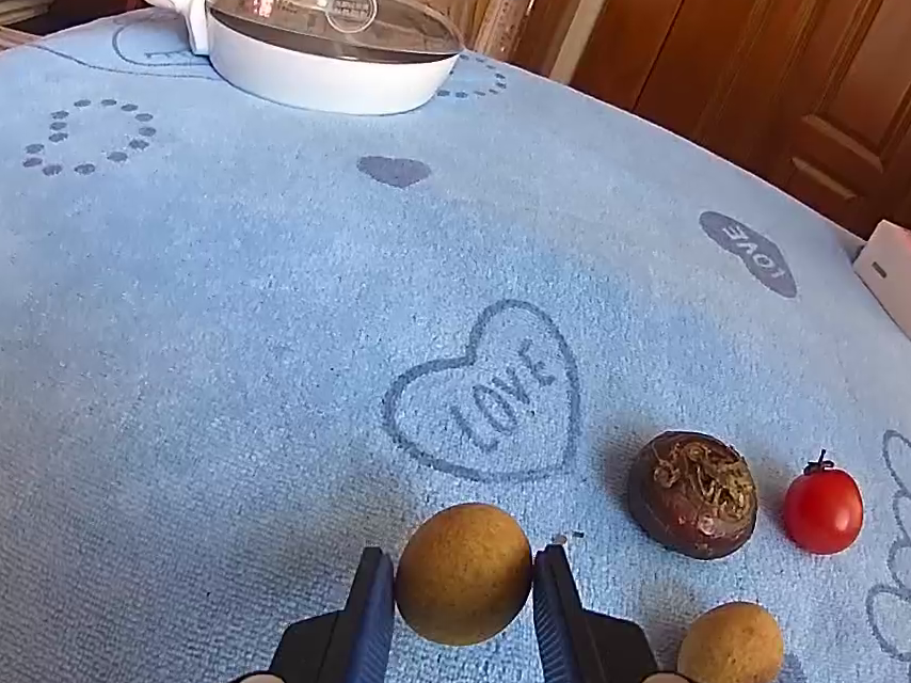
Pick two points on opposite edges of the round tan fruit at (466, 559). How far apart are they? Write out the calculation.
Actual span: about 2.8 cm
Edge pixels: (457, 647), (472, 503)
Span in the image = sqrt((472 - 457)^2 + (647 - 503)^2) = 145 px
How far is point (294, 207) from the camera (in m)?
0.23
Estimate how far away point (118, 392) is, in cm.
15.2
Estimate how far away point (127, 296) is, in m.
0.17
